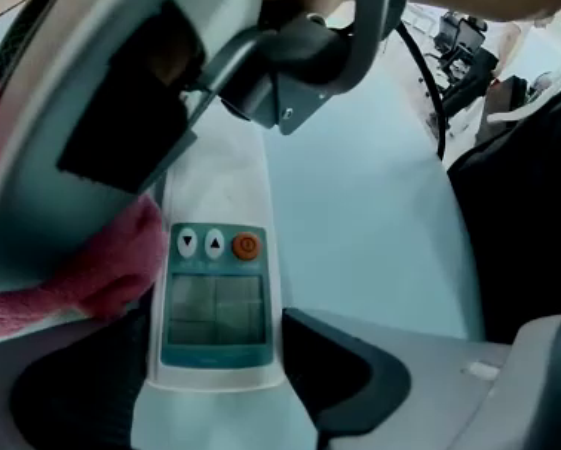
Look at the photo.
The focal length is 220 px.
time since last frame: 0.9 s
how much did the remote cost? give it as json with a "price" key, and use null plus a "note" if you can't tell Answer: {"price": null, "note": "can't tell from the photo"}
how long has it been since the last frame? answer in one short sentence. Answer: it's been 0.9 s since the last frame.
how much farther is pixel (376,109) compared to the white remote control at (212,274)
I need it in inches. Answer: 6.2 inches.
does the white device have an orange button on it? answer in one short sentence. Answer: yes, it has an orange button.
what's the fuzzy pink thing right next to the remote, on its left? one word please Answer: cloth
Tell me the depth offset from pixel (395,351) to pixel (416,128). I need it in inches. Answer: 4.5 inches.
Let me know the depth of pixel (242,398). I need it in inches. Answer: 3.6 inches.
